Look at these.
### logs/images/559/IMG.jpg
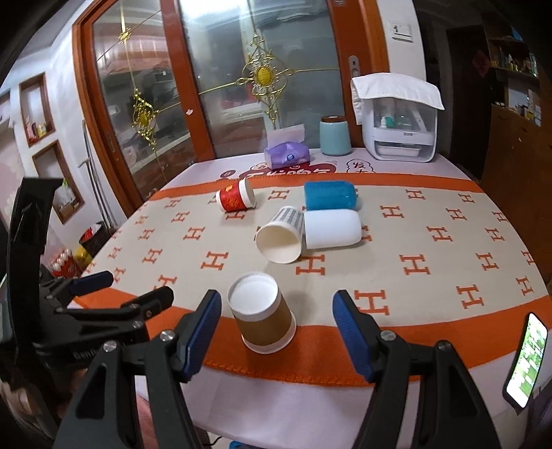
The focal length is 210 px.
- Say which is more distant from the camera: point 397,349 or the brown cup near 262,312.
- the brown cup near 262,312
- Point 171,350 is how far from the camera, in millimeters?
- about 70 millimetres
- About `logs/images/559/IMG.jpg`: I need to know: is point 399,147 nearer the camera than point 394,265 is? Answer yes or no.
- no
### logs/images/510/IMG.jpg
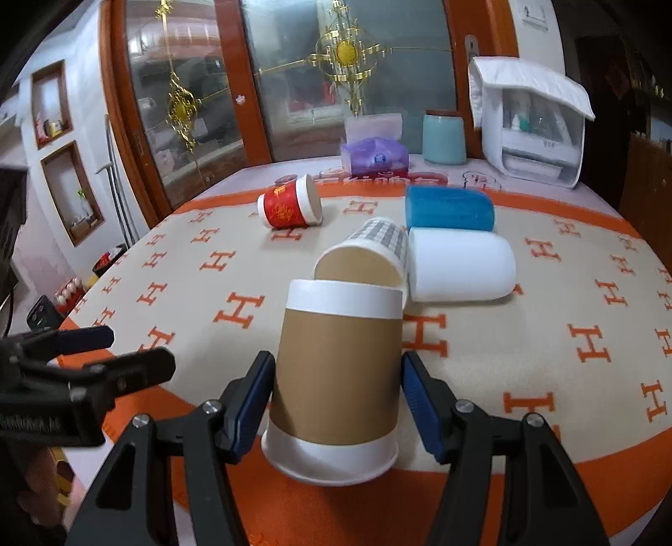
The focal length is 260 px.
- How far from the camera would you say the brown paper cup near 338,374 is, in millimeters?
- about 94 millimetres
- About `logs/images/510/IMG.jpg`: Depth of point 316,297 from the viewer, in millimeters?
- about 102 millimetres
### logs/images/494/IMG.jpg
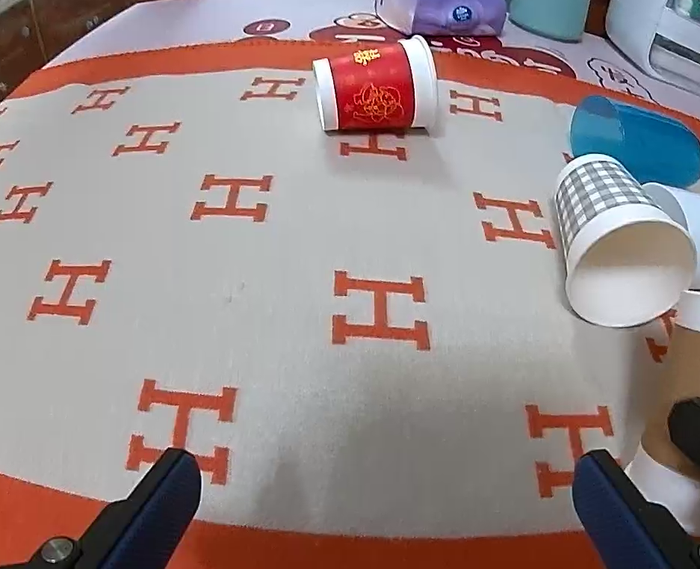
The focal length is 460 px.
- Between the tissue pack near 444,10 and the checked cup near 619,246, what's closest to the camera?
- the checked cup
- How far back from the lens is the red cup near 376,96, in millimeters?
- about 288 millimetres
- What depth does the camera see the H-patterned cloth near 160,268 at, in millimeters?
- about 236 millimetres
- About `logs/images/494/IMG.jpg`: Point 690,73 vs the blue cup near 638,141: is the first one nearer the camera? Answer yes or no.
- no
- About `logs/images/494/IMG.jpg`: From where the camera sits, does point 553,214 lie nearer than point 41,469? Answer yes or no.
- no
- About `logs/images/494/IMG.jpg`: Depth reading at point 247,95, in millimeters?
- about 361 millimetres
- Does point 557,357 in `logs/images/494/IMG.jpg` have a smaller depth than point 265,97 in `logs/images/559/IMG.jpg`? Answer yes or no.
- yes
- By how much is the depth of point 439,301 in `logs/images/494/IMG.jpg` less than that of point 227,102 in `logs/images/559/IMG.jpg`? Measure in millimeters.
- 516 millimetres
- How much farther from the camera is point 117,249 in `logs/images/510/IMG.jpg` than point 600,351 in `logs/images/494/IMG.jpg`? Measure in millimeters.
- 813 millimetres
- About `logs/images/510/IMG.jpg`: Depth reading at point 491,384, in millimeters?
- about 149 millimetres
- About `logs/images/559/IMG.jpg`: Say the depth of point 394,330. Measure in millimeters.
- about 217 millimetres
